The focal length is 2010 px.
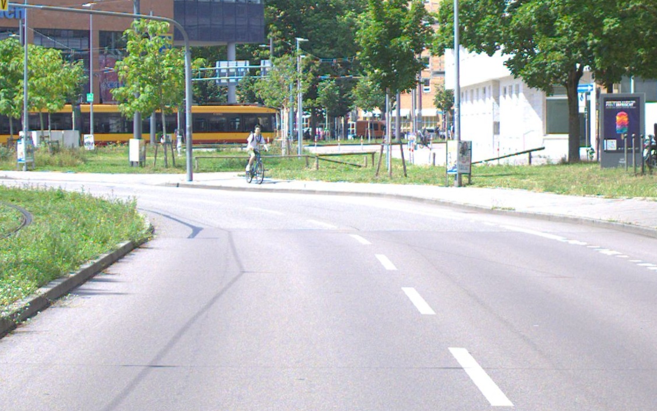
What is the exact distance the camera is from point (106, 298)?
58.4 feet

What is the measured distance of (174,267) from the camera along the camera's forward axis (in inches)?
861

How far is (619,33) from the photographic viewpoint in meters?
56.7

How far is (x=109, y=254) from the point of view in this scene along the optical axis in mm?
22155

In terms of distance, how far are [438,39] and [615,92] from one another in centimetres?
1738

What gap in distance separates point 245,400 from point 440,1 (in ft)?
164

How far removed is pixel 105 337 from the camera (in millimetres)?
14389

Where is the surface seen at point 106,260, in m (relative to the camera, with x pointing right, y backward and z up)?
(-2.38, -21.50, -0.58)

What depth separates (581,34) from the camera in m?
63.3

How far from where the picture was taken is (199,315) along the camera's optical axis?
16.1 meters

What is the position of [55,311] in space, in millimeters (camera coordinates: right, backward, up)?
(-2135, -15688, -820)

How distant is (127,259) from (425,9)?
3901 cm

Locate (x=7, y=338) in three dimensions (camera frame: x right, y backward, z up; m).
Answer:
(-2.26, -14.15, -0.93)

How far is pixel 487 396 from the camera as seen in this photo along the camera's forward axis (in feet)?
38.2

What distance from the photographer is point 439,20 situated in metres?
61.9
